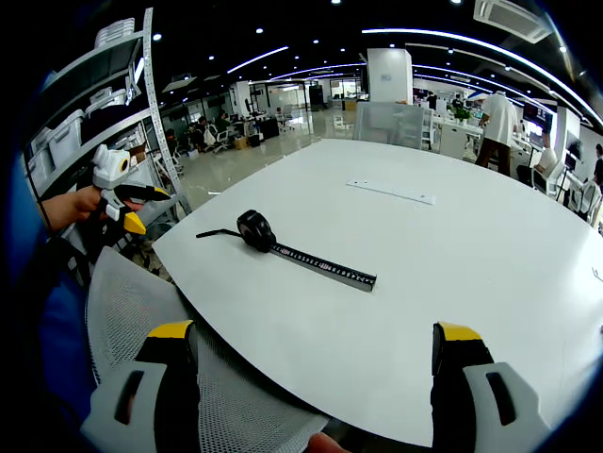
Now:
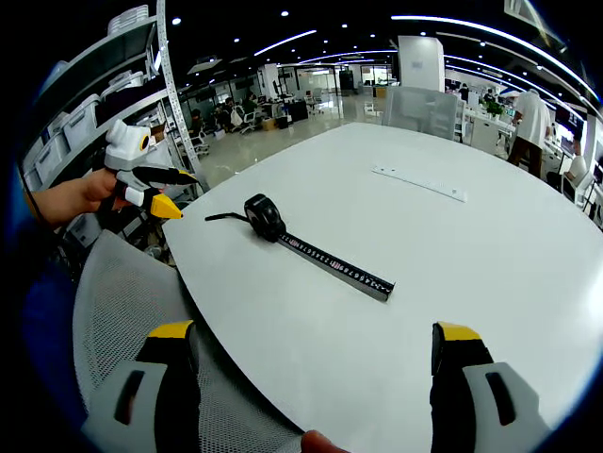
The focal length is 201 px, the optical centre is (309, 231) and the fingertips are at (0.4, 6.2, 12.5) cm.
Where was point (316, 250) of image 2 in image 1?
[305, 255]
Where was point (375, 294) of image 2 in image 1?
[361, 286]
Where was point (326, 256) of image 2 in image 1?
[315, 259]
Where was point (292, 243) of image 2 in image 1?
[283, 252]
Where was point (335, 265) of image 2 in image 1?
[324, 266]
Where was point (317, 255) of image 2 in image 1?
[307, 259]
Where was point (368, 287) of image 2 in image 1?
[354, 281]
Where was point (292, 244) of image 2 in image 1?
[283, 253]
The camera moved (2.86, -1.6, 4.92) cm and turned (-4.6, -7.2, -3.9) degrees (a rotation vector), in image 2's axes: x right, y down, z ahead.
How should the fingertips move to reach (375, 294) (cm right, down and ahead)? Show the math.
Same point in image 1: (361, 286)
Lens distortion: too large to triangulate
Estimated depth: about 27.9 cm
Right of the camera: about 9.9 cm
Down from the camera: about 9.5 cm
Offset = (right, down, depth) - fingertips = (9.9, 9.5, 27.9) - (0.4, 6.2, 12.5) = (9.5, 3.3, 15.4) cm
Between the fingers? no
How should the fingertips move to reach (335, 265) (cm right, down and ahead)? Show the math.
Same point in image 1: (324, 266)
Lens distortion: too large to triangulate
Estimated depth: about 32.4 cm
Right of the camera: about 4.3 cm
Down from the camera: about 5.6 cm
Offset = (right, down, depth) - fingertips = (4.3, 5.6, 32.4) - (0.4, 6.2, 12.5) = (3.9, -0.6, 19.9) cm
Between the fingers? no
